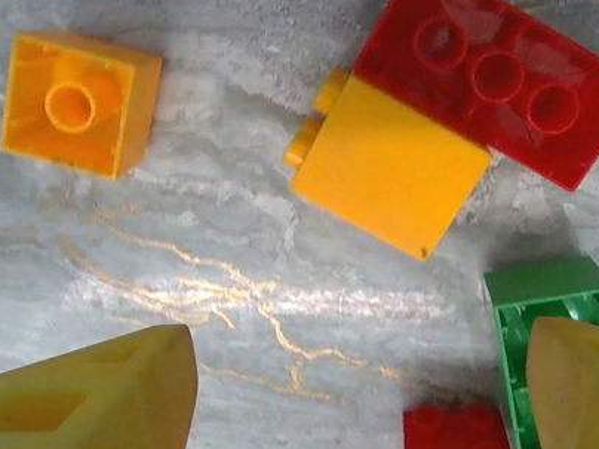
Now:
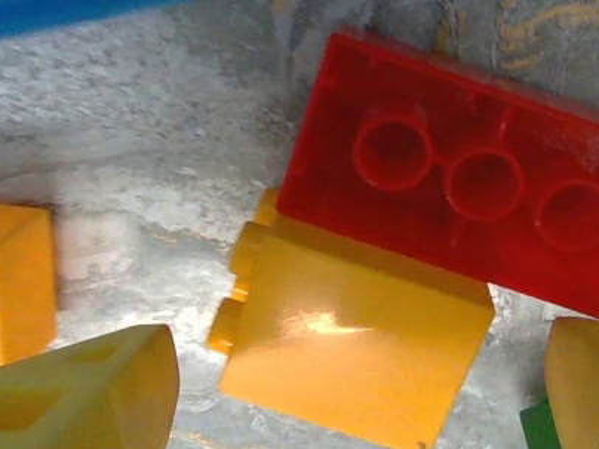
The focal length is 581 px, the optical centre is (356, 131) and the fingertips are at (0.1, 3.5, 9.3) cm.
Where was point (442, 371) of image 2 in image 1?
[446, 197]
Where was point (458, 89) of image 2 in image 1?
[494, 5]
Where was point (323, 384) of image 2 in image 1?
[363, 193]
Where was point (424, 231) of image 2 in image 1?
[450, 104]
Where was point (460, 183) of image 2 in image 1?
[480, 73]
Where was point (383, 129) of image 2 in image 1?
[437, 25]
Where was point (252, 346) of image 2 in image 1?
[321, 157]
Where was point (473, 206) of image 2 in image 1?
[487, 91]
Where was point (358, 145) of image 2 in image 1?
[418, 33]
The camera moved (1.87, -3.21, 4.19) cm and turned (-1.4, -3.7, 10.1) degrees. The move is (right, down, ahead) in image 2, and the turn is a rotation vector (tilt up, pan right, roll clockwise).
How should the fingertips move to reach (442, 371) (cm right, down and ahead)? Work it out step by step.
Same point in image 1: (446, 197)
Lens distortion: small
Corrected for the turn = (446, 197) rotated by (1.4, 3.7, -10.1) degrees = (494, 163)
Parallax in y = 163 − 371 = -208 px
Pixels from centre = 163 − 131 = 32 px
Depth = (focal length × move down − pixels from centre × move ahead) / parallax = (581 × (-3.21) − 32 × 4.19) / (-208) = (-1865.01 − 134.08) / (-208) = -1999.09 / (-208) = 9.6 cm
Right of the camera = (x − centre x) × depth / focal length = (442 − 356) × 9.6 / 581 = 1.4 cm
Down from the camera = (y − centre y) × depth / focal length = (371 − 131) × 9.6 / 581 = 4.0 cm
Offset = (right, down, depth) − fingertips = (1.4, 4.0, 9.6) − (0.1, 3.5, 9.3) = (1.3, 0.5, 0.3) cm
Would closing now pinch that exact spot? yes
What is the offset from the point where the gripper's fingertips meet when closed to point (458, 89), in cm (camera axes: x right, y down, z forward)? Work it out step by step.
Same point in image 1: (494, 5)
Lens distortion: small
Corrected for the turn = (494, 5) rotated by (1.4, 3.7, -10.1) degrees = (509, -38)
Parallax in y = -38 − 89 = -127 px
Pixels from centre = -38 − 131 = -169 px
Depth = (focal length × move down − pixels from centre × move ahead) / parallax = (581 × (-3.21) − (-169) × 4.19) / (-127) = (-1865.01 − (-708.11)) / (-127) = -1156.9 / (-127) = 9.1 cm
Right of the camera = (x − centre x) × depth / focal length = (458 − 356) × 9.1 / 581 = 1.6 cm
Down from the camera = (y − centre y) × depth / focal length = (89 − 131) × 9.1 / 581 = -0.7 cm
Offset = (right, down, depth) − fingertips = (1.6, -0.7, 9.1) − (0.1, 3.5, 9.3) = (1.5, -4.2, -0.2) cm
Would closing now pinch that exact spot? no
